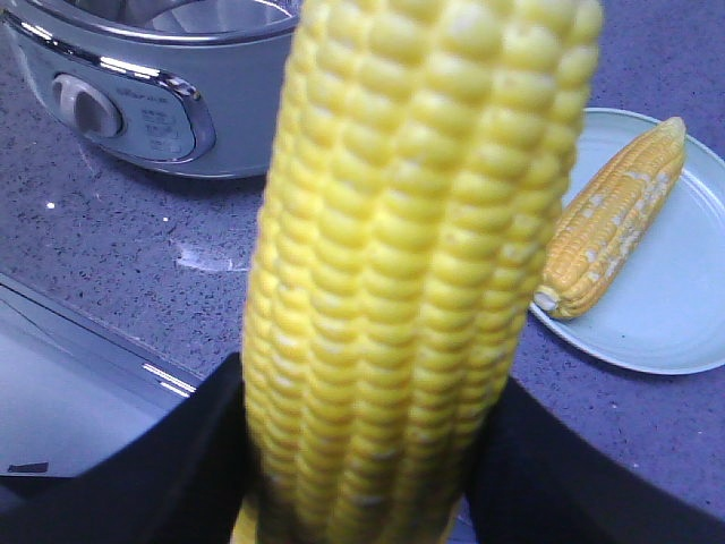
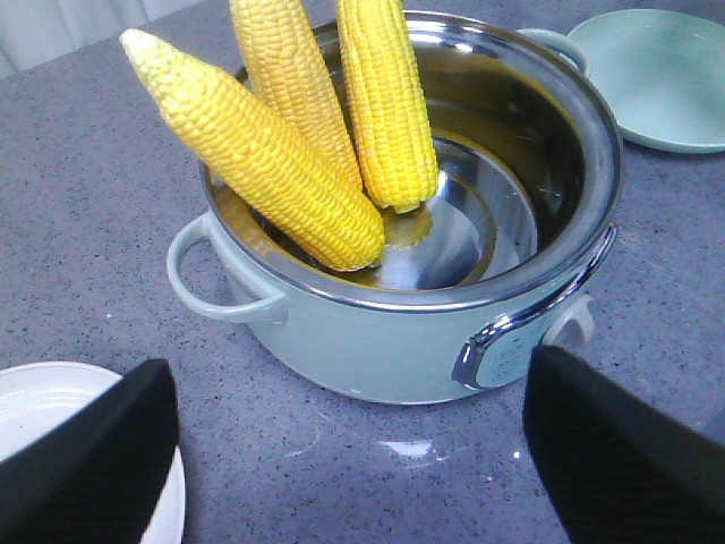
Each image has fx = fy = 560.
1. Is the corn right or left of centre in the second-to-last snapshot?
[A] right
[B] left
A
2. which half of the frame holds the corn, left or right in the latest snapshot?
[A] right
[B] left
B
